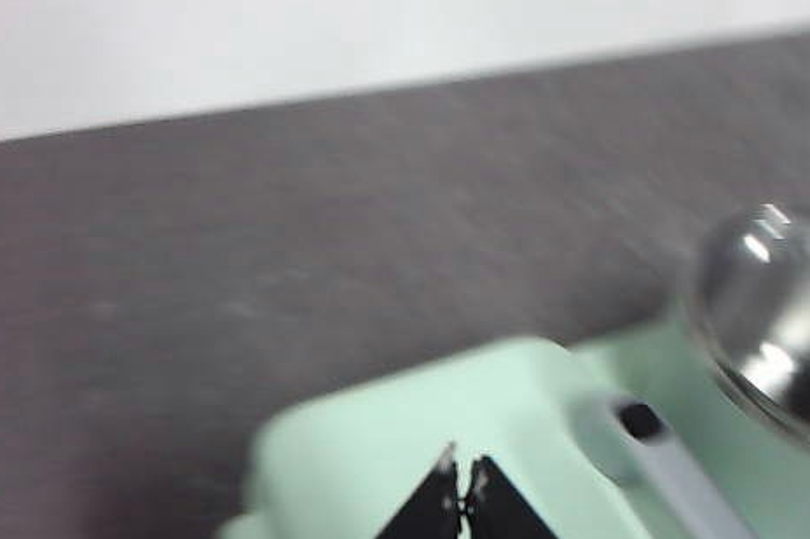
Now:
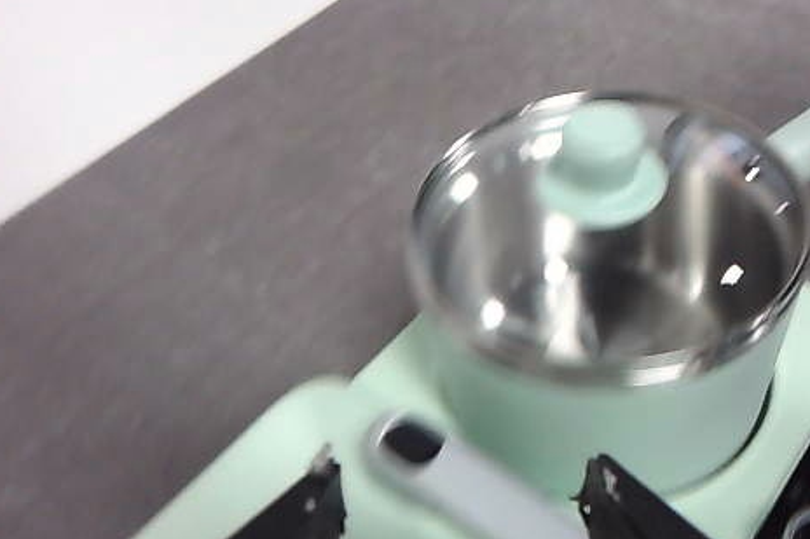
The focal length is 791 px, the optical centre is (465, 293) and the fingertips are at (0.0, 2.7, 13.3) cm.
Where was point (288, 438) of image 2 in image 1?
[509, 372]
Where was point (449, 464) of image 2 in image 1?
[663, 449]
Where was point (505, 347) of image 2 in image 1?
[744, 381]
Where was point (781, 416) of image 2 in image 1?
out of view
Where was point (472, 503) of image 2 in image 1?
[674, 488]
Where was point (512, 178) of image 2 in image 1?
[783, 265]
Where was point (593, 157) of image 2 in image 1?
out of view
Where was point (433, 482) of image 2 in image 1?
[644, 456]
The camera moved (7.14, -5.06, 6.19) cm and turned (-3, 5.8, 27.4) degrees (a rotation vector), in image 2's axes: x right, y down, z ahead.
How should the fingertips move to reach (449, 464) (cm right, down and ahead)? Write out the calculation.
Same point in image 1: (663, 449)
Lens distortion: small
Without the rotation = (663, 449) rotated by (3, -5.8, -27.4) degrees = (620, 318)
Disparity in x = 620 − 449 = 171 px
Pixels from centre = 620 − 465 = 155 px
Depth = (focal length × move right − pixels from centre × move ahead) ÷ disparity = (791 × 7.14 − 155 × 6.19) ÷ 171 = (5647.74 − 959.45) ÷ 171 = 4688.29 ÷ 171 = 27.4 cm
Right of the camera = (x − centre x) × depth ÷ focal length = (449 − 465) × 27.4 ÷ 791 = -0.6 cm
Down from the camera = (y − centre y) × depth ÷ focal length = (464 − 293) × 27.4 ÷ 791 = 5.9 cm
Offset = (right, down, depth) − fingertips = (-0.6, 5.9, 27.4) − (0.0, 2.7, 13.3) = (-0.6, 3.2, 14.1) cm
If I closed now, would that point be between the fingertips? no
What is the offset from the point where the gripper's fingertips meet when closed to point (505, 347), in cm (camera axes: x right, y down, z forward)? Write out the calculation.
Same point in image 1: (744, 381)
Lens distortion: small
Without the rotation = (744, 381) rotated by (3, -5.8, -27.4) degrees = (659, 223)
Disparity in x = 659 − 505 = 154 px
Pixels from centre = 659 − 465 = 194 px
Depth = (focal length × move right − pixels from centre × move ahead) ÷ disparity = (791 × 7.14 − 194 × 6.19) ÷ 154 = (5647.74 − 1200.86) ÷ 154 = 4446.88 ÷ 154 = 28.9 cm
Right of the camera = (x − centre x) × depth ÷ focal length = (505 − 465) × 28.9 ÷ 791 = 1.5 cm
Down from the camera = (y − centre y) × depth ÷ focal length = (347 − 293) × 28.9 ÷ 791 = 2.0 cm
Offset = (right, down, depth) − fingertips = (1.5, 2.0, 28.9) − (0.0, 2.7, 13.3) = (1.5, -0.7, 15.6) cm
If I closed now, would that point be between the fingertips? no
